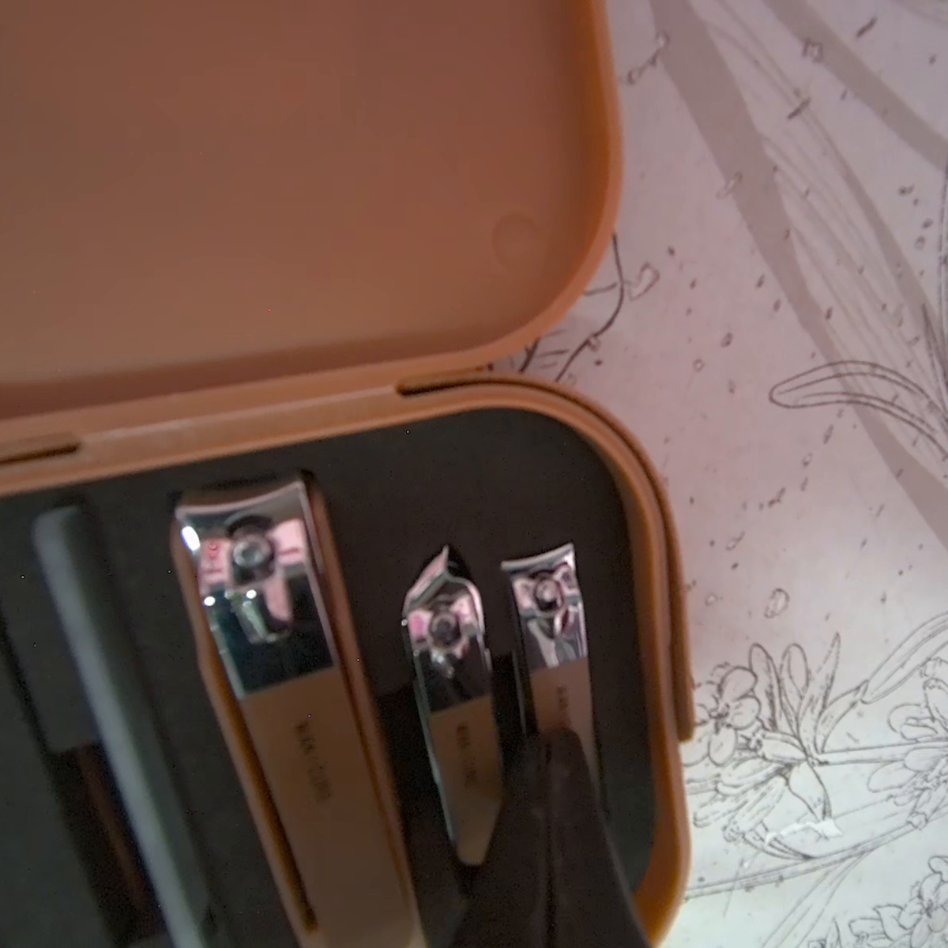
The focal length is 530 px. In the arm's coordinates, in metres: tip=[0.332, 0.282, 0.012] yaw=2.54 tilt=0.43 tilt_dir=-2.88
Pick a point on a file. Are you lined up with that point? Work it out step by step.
File: pixel (88, 624)
Where the gripper would land: (536, 733)
Error right in the image ≈ -0.064 m
Error up in the image ≈ 0.034 m
Image right, in the arm's axes = (cos(yaw), sin(yaw)) = (cos(2.54), sin(2.54)) = (-0.824, 0.566)
Image up, in the arm's axes = (-sin(yaw), cos(yaw)) = (-0.566, -0.824)
Move = error right × image right + error up × image up = -0.064 × (-0.824, 0.566) + 0.034 × (-0.566, -0.824) = (0.033, -0.064) m
Goal = tip + move = (0.332, 0.282) + (0.033, -0.064) = (0.365, 0.218) m
Length of the move = √(0.033² + (-0.064)²) = 0.072 m
Lined up (within 0.02 m)? 0.072 ≥ 0.02, so no
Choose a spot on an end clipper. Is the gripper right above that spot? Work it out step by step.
End clipper: pixel (551, 624)
Where the gripper would land: (536, 733)
Error right in the image ≈ -0.002 m
Error up in the image ≈ 0.028 m
Image right, in the arm's axes = (cos(yaw), sin(yaw)) = (cos(2.54), sin(2.54)) = (-0.824, 0.566)
Image up, in the arm's axes = (-sin(yaw), cos(yaw)) = (-0.566, -0.824)
Move = error right × image right + error up × image up = -0.002 × (-0.824, 0.566) + 0.028 × (-0.566, -0.824) = (-0.014, -0.024) m
Goal = tip + move = (0.332, 0.282) + (-0.014, -0.024) = (0.318, 0.258) m
Length of the move = √((-0.014)² + (-0.024)²) = 0.028 m
Lined up (within 0.02 m)? 0.028 ≥ 0.02, so no
